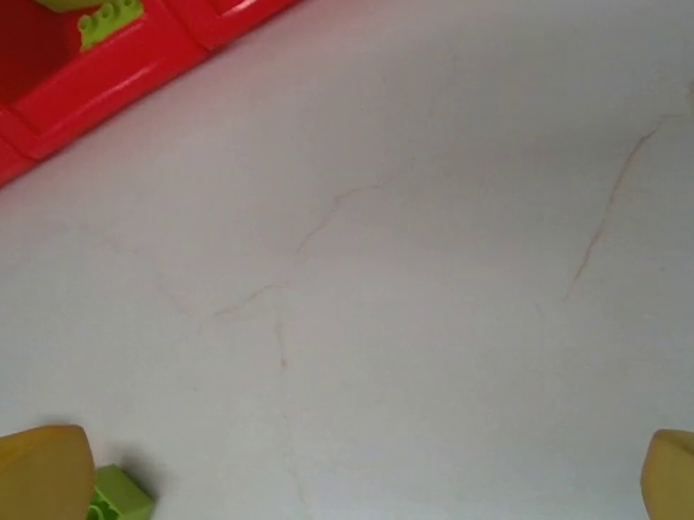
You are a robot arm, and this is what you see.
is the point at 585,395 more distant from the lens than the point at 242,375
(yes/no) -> no
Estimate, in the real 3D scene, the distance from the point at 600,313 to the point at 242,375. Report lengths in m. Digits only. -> 0.156
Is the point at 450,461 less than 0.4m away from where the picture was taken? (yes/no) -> yes
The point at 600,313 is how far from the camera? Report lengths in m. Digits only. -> 0.196
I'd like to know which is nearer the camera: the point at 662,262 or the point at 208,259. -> point at 662,262
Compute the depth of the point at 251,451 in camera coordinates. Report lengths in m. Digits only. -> 0.254
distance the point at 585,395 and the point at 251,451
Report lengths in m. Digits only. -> 0.146
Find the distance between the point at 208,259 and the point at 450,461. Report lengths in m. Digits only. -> 0.146
